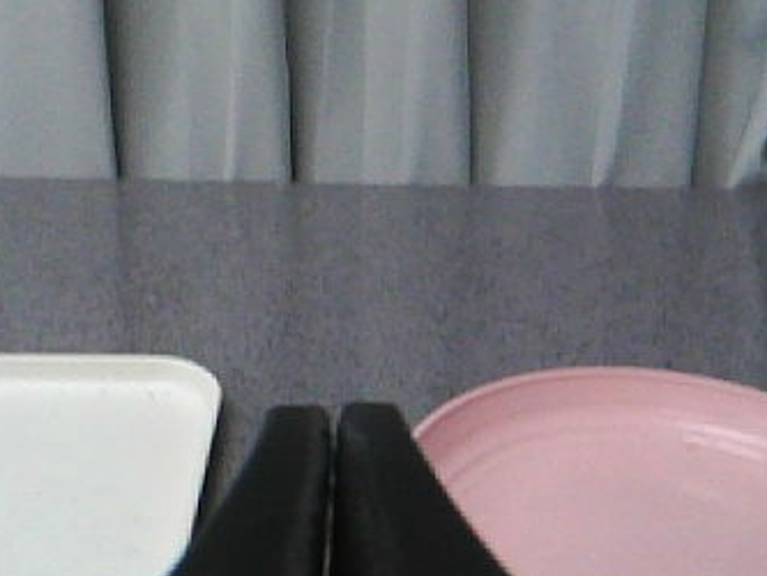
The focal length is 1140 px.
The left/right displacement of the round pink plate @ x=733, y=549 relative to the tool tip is 14.3 cm right.
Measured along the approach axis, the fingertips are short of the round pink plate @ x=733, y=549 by 23.4 cm.
